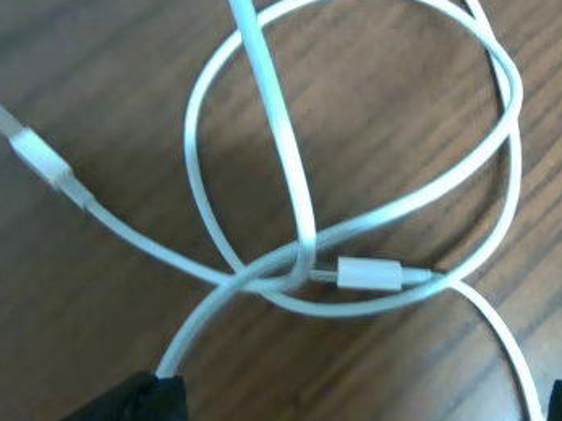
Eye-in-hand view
Measured from the camera, pixel x=418, y=259 is 14.3 centimetres away.
The actual distance between pixel x=418, y=259 and pixel x=157, y=85 is close to 8.9 centimetres.
The distance from the camera to pixel x=28, y=203 is 15.7 centimetres.
Measured from the camera, pixel x=347, y=266 is 13.6 centimetres away.
The segment joining pixel x=211, y=94 and pixel x=120, y=276 has a length of 5.6 centimetres.
The z-distance from the camera to pixel x=211, y=94 is 15.7 centimetres.
Pixel x=232, y=237 and pixel x=347, y=266 sit about 3.4 centimetres from each other.
Pixel x=120, y=276 lies at roughly 15.1 centimetres from the camera.
